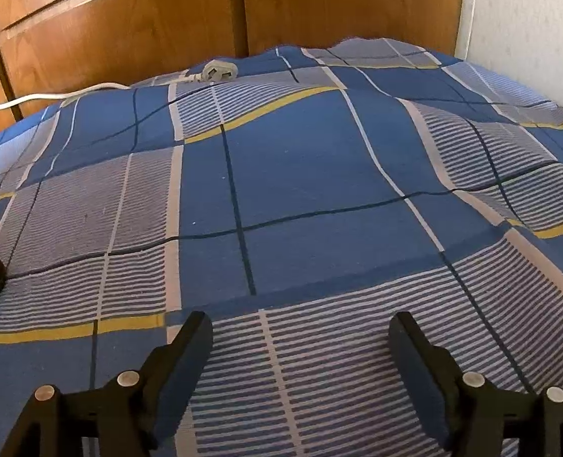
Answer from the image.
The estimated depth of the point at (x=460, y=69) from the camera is 34 cm.
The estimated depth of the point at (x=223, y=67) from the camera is 30 cm.
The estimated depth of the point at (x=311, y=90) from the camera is 22 cm.
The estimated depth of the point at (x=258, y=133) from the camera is 22 cm.
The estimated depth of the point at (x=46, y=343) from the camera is 12 cm.
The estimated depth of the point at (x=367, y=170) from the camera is 20 cm.
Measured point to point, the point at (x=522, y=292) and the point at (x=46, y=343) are 23 cm apart.
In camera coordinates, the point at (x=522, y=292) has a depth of 11 cm.
